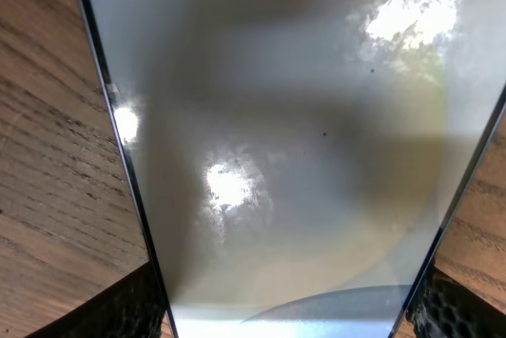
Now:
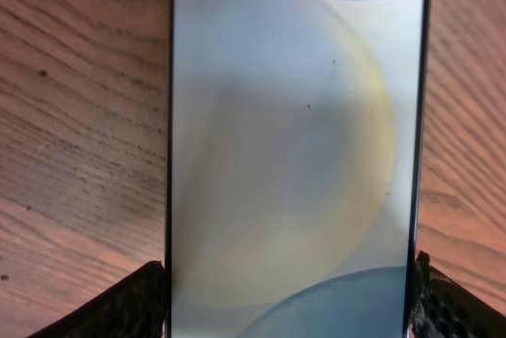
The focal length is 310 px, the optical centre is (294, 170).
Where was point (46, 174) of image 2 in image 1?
[25, 164]
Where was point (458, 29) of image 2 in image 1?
out of view
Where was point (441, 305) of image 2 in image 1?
on the gripper
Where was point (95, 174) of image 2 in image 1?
[106, 172]
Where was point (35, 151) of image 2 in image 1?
[5, 126]
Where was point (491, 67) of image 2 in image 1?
out of view
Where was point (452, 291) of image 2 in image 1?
on the gripper
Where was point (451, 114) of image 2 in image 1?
out of view
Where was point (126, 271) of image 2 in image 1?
hidden
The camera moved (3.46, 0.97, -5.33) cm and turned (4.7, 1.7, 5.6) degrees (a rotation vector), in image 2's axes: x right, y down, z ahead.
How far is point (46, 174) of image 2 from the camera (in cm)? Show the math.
Match in image 1: (25, 164)
Lens distortion: small
Corrected for the turn = (25, 164) rotated by (-4.7, -1.7, -5.6) degrees = (9, 217)
Disparity in y = 217 - 174 = 43 px
Pixels from centre = 217 - 170 = 47 px
Depth = (focal length * move down - pixels from centre * move ahead) / disparity = (310 * 0.97 - 47 * (-5.33)) / 43 = (300.7 - (-250.51)) / 43 = 551.21 / 43 = 12.8 cm
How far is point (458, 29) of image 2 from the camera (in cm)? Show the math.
Match in image 1: out of view, so can't triangulate
Depth by eye ≈ 11.6 cm
